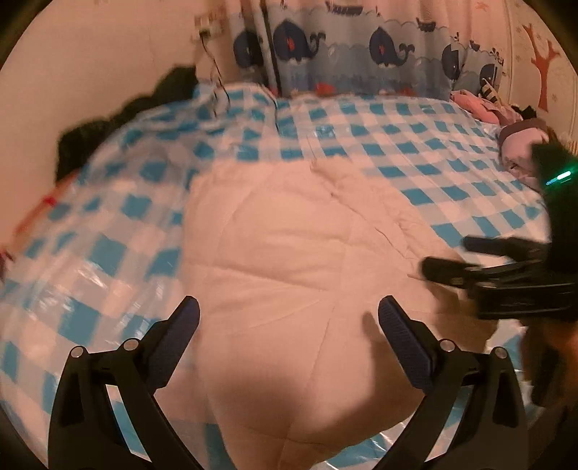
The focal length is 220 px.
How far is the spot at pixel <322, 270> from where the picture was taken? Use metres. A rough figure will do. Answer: about 0.15 metres
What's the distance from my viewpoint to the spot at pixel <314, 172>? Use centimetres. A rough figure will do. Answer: about 25 centimetres
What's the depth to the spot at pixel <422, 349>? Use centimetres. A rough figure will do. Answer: about 6 centimetres
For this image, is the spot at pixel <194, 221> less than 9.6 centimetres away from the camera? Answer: no
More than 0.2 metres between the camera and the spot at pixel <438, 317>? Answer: no
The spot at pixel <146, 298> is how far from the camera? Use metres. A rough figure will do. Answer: about 0.24 metres
